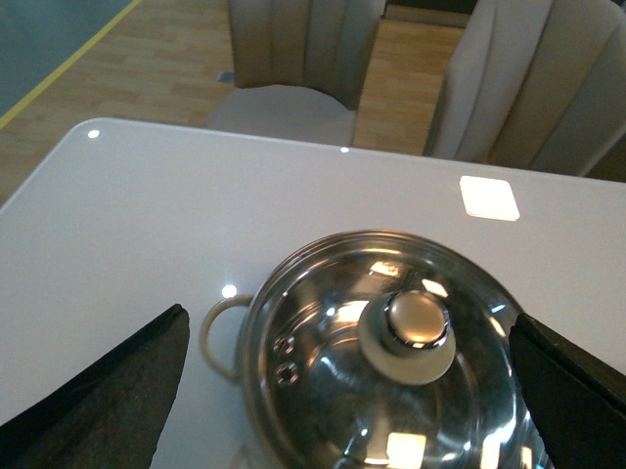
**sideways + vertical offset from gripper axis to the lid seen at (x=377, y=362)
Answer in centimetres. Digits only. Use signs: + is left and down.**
(-3.5, 13.6)

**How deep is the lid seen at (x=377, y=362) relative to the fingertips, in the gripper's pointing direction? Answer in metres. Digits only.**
0.112

